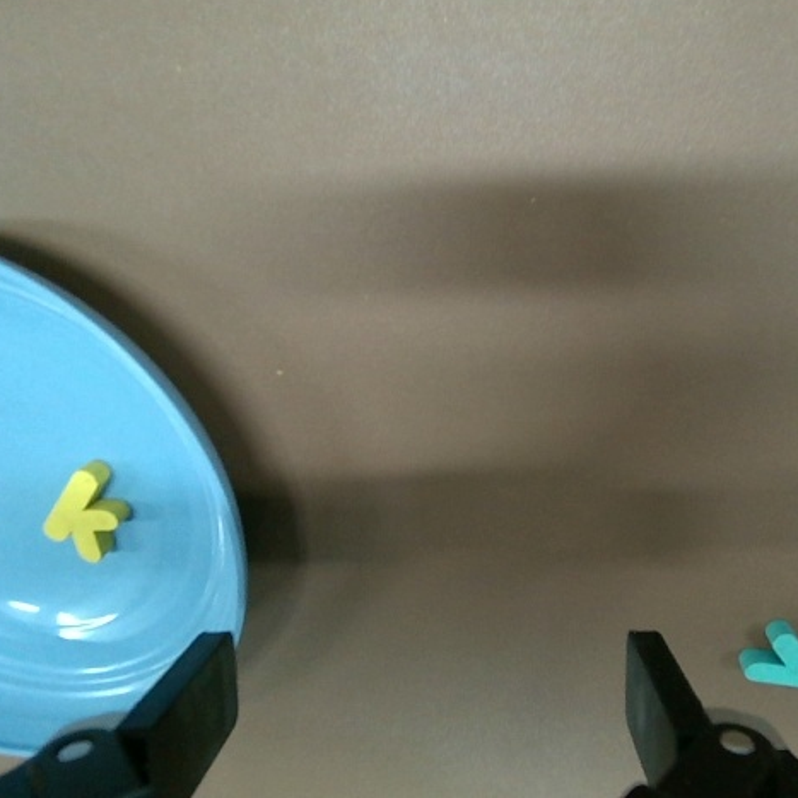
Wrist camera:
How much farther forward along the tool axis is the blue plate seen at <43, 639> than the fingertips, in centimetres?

The blue plate seen at <43, 639>: 8.5 centimetres.

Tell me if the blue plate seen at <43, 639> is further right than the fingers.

nope

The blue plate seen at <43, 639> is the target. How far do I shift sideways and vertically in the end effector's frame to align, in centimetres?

Move 15.6 centimetres to the left and 3.9 centimetres down.

